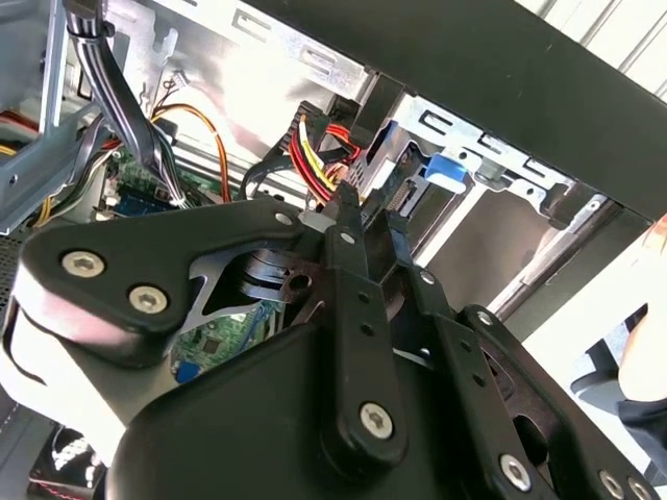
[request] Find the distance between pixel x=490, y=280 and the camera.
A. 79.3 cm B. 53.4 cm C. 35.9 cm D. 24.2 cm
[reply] D. 24.2 cm
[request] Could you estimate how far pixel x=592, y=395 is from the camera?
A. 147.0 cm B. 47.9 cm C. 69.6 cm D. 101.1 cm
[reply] C. 69.6 cm
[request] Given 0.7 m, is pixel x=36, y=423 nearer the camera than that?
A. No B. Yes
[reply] B. Yes
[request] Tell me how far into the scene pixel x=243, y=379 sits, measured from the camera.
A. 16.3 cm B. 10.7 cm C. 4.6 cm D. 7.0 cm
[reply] D. 7.0 cm
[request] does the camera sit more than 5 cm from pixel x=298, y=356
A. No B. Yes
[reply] B. Yes
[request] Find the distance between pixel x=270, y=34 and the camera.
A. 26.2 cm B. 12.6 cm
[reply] B. 12.6 cm
